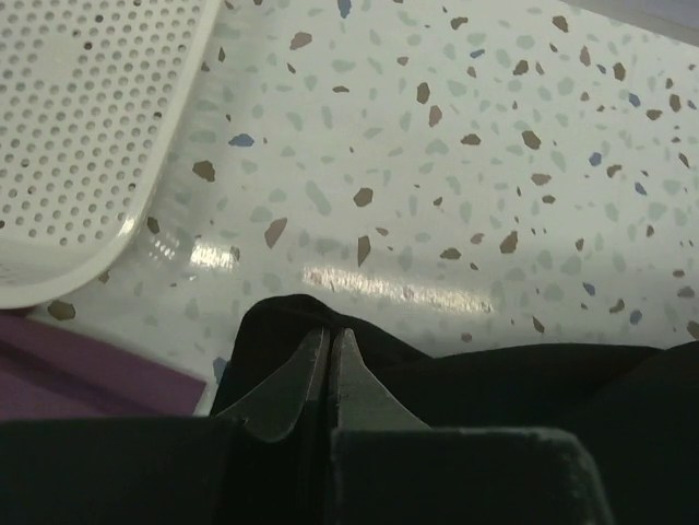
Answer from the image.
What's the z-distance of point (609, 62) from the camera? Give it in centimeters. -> 42.4 cm
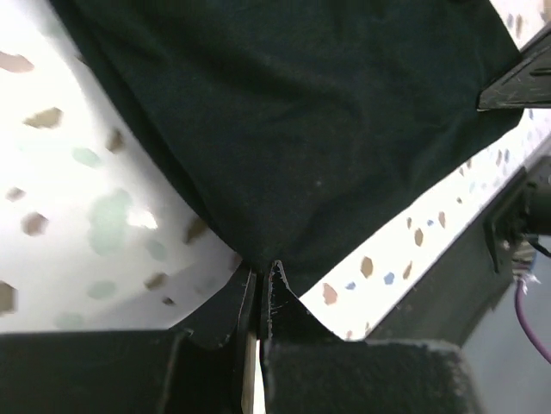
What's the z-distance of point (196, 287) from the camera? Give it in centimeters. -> 16.7 cm
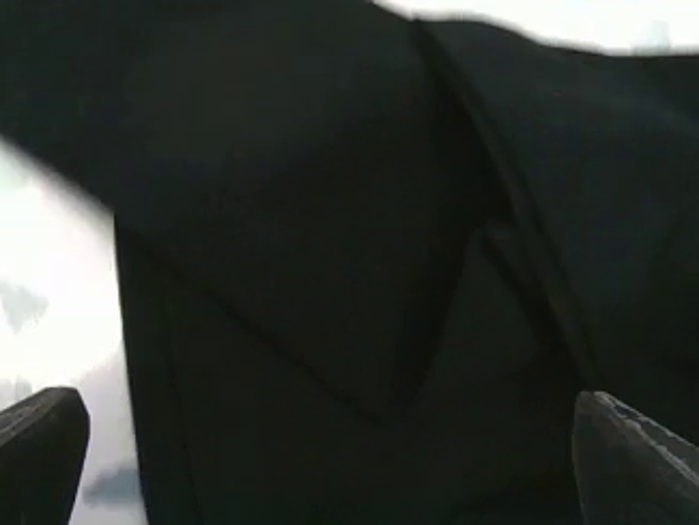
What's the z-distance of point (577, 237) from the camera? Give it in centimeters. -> 21.2 cm
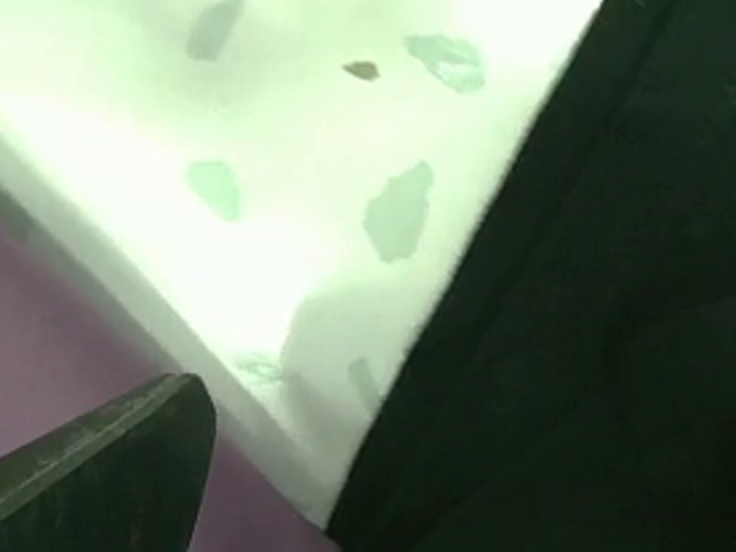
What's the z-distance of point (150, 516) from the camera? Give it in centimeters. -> 13.5 cm
